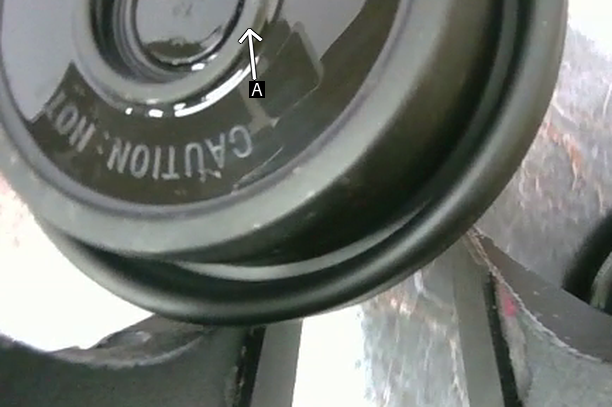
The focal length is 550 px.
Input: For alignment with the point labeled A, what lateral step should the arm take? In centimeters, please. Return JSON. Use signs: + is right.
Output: {"right_cm": -1.4}
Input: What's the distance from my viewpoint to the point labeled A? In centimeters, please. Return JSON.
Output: {"answer_cm": 6.4}
